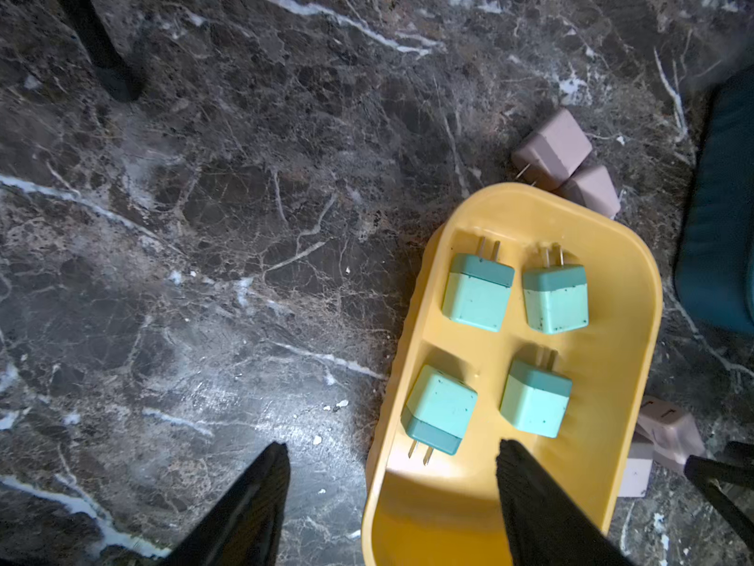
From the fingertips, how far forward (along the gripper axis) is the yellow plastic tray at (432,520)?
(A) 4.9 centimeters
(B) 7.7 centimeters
B
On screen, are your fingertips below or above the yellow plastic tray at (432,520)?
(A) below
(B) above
B
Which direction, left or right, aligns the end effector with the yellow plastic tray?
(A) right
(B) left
A
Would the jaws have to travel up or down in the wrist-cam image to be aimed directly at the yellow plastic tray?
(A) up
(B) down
B
